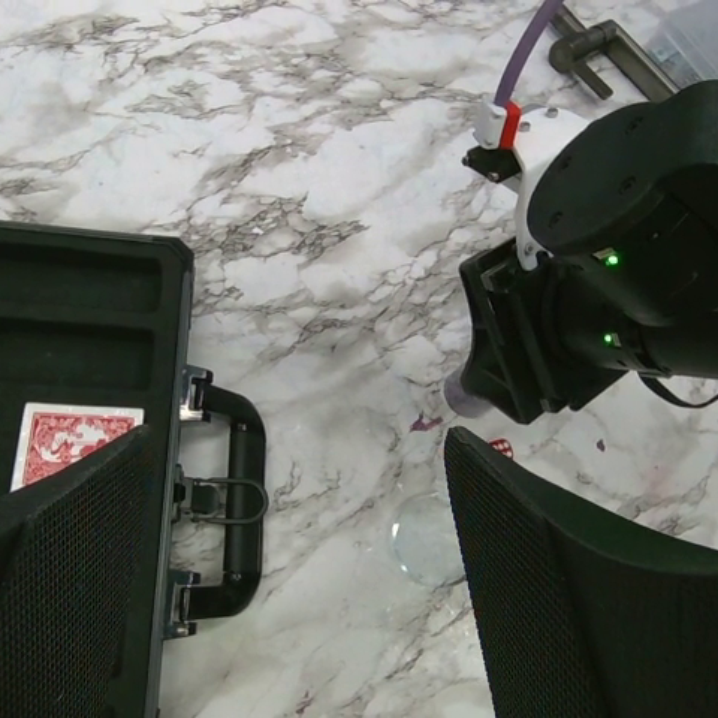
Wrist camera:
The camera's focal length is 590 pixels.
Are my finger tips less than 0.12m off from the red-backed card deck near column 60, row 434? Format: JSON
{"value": false}
